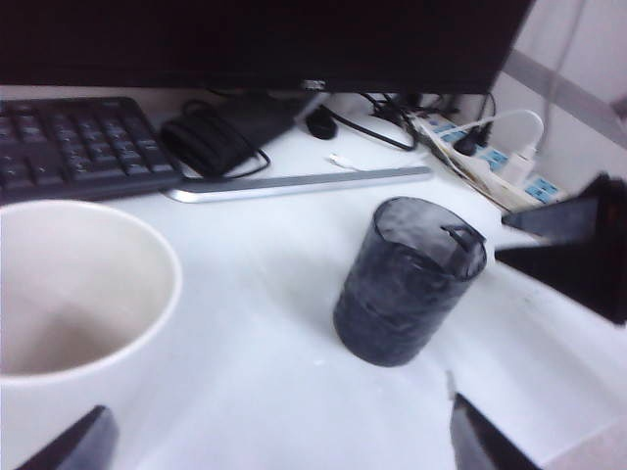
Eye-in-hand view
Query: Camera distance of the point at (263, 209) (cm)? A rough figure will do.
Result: 41 cm
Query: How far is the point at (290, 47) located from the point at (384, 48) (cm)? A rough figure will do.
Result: 11 cm
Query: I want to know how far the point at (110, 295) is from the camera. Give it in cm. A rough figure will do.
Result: 21 cm
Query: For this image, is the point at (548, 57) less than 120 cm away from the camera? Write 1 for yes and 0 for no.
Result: 1
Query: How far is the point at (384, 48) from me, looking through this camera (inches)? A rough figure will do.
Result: 17 in
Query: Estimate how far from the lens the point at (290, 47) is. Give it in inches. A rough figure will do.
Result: 15 in
